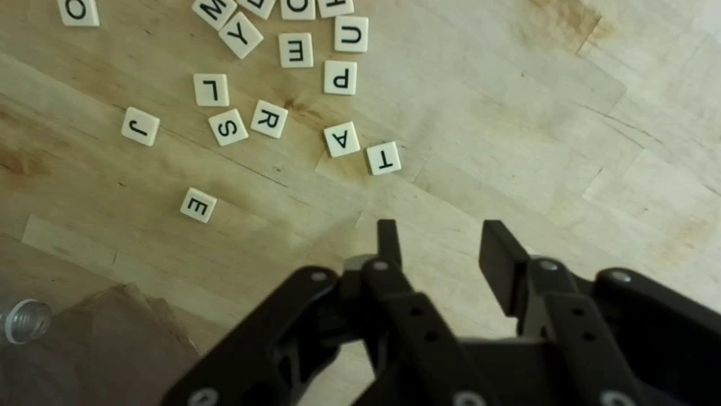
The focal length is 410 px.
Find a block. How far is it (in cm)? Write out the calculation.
Pixel: (341, 140)
Opposite edges: (327, 144), (357, 135)
Size in the image = √((357 − 327)² + (144 − 135)²) = 31 px
True size ≈ 1.9 cm
Depth = focal length × true size / size in the image = 410 × 1.9 / 31 = 25.1 cm
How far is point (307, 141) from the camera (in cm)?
26.0
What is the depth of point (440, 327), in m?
0.09
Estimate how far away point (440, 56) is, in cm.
24.4
